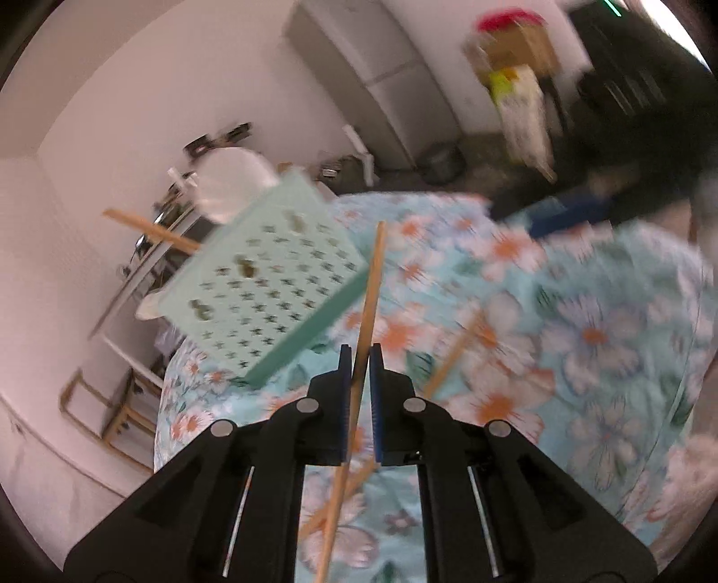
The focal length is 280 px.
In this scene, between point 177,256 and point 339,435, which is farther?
point 177,256

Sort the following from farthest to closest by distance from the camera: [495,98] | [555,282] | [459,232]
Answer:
[495,98]
[459,232]
[555,282]

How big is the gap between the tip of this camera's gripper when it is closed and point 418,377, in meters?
0.05

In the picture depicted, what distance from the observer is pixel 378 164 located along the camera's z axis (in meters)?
2.20

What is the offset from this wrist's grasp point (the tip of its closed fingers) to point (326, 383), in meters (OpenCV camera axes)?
(-0.012, 0.000, -0.039)

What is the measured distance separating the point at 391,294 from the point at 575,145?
158.0 centimetres

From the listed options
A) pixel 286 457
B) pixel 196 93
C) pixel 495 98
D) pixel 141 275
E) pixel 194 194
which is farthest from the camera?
pixel 196 93

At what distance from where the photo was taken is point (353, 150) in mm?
2178

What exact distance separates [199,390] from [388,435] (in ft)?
0.93

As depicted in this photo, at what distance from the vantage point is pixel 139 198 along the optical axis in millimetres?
1646

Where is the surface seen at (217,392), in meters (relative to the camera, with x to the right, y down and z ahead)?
(-0.149, 0.112, 0.244)

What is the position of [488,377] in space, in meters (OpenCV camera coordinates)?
(0.068, 0.049, 0.130)

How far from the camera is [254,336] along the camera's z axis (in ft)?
0.82

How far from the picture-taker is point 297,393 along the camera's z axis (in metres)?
0.20

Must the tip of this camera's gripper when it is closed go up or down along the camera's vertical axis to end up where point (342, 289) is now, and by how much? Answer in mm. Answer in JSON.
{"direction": "up", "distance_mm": 31}

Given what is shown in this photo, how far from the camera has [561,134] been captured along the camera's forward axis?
111.9 centimetres

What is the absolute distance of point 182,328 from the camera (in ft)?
0.70

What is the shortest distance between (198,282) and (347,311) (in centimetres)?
13.5

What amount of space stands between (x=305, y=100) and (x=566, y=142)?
6.453 feet

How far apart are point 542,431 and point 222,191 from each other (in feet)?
0.87

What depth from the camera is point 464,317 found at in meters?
0.17

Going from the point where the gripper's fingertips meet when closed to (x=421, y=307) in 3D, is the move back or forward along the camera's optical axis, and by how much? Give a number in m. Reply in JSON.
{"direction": "forward", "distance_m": 0.066}

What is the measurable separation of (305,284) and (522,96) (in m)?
1.38

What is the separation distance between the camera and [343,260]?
0.27 metres

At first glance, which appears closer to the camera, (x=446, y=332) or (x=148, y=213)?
(x=446, y=332)

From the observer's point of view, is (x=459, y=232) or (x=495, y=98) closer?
(x=459, y=232)

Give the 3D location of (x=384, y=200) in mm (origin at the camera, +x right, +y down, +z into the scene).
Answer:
(34, -119, 373)
